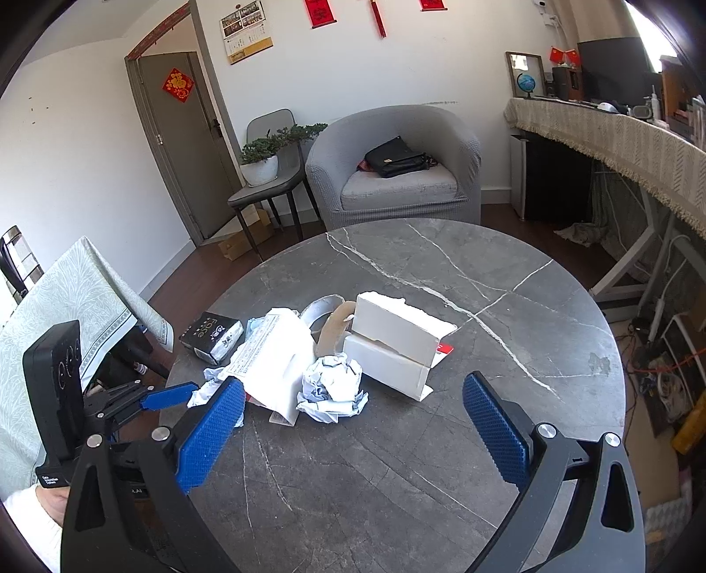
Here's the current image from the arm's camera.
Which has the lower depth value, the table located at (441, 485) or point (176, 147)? table located at (441, 485)
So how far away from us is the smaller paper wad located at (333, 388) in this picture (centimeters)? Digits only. 17.7
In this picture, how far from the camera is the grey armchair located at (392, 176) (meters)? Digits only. 1.114
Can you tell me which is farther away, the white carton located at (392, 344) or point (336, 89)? point (336, 89)
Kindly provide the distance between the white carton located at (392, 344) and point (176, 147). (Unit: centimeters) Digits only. 263.8
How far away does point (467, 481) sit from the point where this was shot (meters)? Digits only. 0.132
